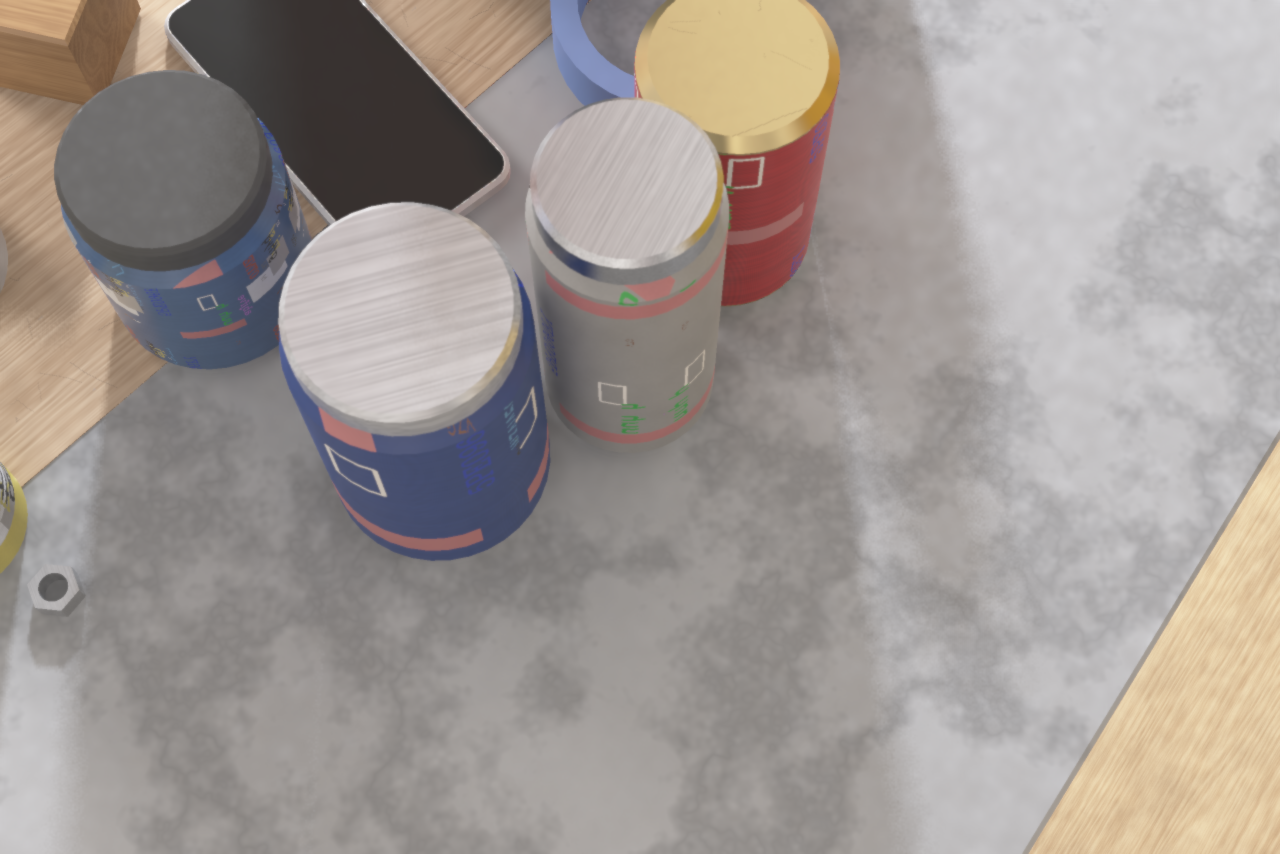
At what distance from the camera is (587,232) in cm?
53.7

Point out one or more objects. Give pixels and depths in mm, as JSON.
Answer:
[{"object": "can", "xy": [751, 119], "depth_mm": 586}]

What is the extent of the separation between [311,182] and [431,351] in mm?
187

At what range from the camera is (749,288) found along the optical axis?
680 millimetres

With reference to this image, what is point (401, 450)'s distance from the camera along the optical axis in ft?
1.817

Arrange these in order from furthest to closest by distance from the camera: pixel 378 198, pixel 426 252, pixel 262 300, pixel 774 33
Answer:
1. pixel 378 198
2. pixel 262 300
3. pixel 774 33
4. pixel 426 252

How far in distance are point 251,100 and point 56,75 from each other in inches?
2.87

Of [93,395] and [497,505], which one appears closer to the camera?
[497,505]

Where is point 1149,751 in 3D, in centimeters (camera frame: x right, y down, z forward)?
(42.7, 27.2, 156.0)

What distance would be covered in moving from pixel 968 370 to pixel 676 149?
18.9 centimetres

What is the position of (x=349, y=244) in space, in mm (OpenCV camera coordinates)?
(-87, -55, 557)

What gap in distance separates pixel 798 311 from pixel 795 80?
0.125m

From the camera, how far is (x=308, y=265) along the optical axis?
1.820 feet

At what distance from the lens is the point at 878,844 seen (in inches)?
24.61

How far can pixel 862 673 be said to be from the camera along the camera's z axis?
64.6 centimetres

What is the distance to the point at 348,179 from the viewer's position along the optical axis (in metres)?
0.706

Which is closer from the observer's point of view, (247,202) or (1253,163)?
(247,202)

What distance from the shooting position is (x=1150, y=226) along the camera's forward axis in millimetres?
709
